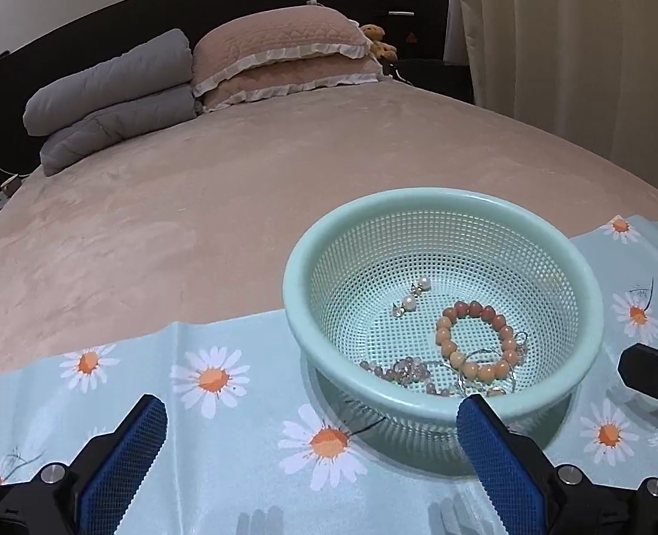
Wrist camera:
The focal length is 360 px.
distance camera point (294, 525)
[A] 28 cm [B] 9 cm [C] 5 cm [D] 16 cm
D
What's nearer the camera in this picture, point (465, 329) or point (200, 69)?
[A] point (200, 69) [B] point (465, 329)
B
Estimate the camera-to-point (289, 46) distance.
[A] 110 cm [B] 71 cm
A
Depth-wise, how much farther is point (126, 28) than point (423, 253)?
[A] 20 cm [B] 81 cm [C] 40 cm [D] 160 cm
B
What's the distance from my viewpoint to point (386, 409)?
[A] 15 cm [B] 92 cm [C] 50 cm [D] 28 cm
A
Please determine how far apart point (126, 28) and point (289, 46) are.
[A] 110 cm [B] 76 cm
B
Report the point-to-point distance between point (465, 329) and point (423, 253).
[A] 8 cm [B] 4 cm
A
